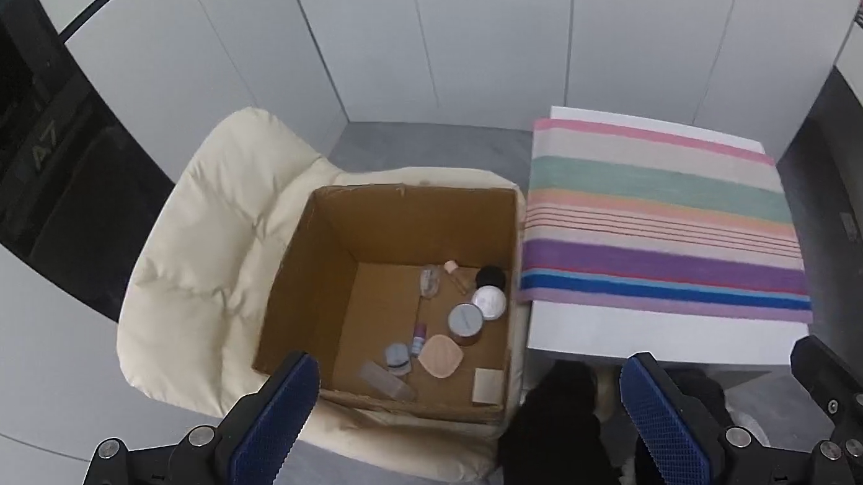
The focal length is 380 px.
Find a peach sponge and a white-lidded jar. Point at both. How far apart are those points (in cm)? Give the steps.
Peach sponge: pixel (441, 356), depth ≈ 56.1 cm
White-lidded jar: pixel (490, 302), depth ≈ 59.3 cm
Gap across the image ≈ 10.9 cm
Depth gap = 59.3 - 56.1 = 3.2 cm
Total distance = sqrt(gap across the image^2 + depth gap^2) = sqrt(10.9^2 + 3.2^2) = 11.4 cm
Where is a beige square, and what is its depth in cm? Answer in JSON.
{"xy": [488, 384], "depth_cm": 51.0}
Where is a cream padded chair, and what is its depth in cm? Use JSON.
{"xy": [205, 253], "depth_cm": 48.2}
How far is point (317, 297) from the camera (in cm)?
54.8
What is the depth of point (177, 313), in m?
0.419
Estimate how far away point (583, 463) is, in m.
0.395
